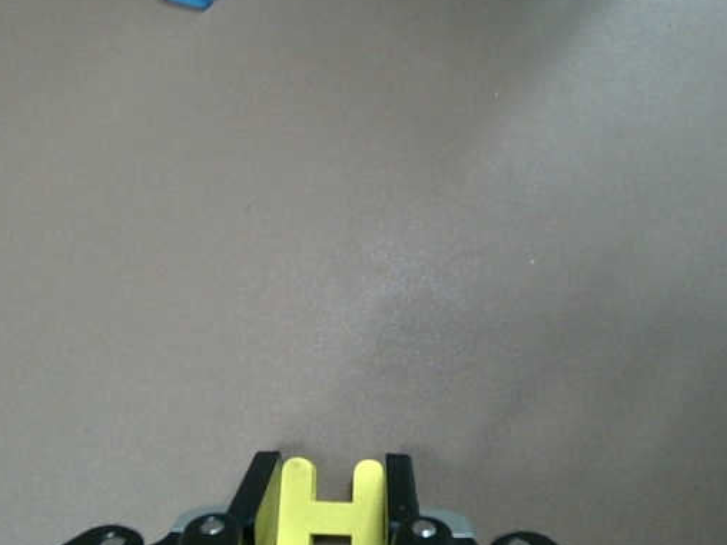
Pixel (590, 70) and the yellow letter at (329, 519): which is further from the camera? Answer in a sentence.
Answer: Pixel (590, 70) is the more distant one.
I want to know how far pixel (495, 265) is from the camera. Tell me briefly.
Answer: 7.3 in, roughly.
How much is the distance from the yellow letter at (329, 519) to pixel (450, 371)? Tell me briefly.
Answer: Estimated: 2.2 in.
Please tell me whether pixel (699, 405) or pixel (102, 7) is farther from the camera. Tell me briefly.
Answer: Pixel (102, 7).
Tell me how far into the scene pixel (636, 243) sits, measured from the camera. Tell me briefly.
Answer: 7.5 in from the camera.
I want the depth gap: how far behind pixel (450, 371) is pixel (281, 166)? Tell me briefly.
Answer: Roughly 1.0 in.
